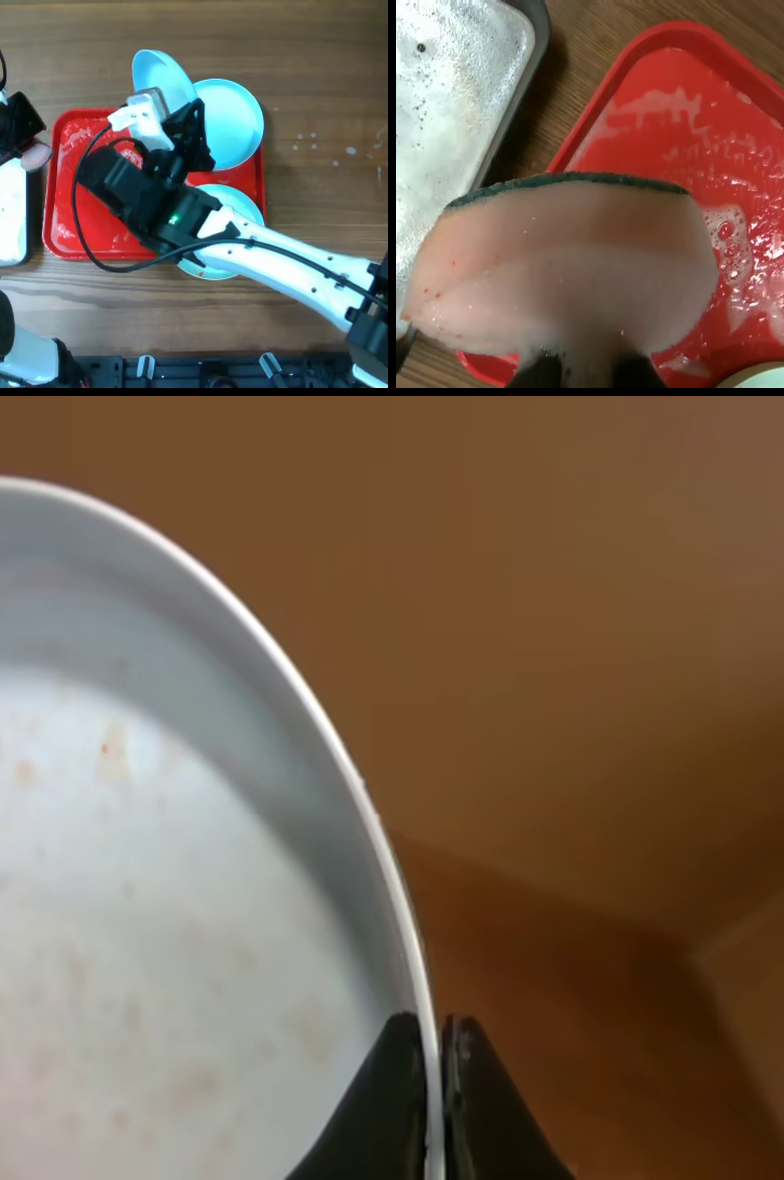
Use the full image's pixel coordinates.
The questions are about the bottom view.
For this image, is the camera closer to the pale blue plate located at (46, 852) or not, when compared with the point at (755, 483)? Yes
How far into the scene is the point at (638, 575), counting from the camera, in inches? 19.6 in
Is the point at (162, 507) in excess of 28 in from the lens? No
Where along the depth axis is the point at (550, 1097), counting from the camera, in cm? 55.4 cm
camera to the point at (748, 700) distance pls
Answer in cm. 60.5 cm
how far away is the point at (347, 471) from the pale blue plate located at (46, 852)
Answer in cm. 34.6 cm
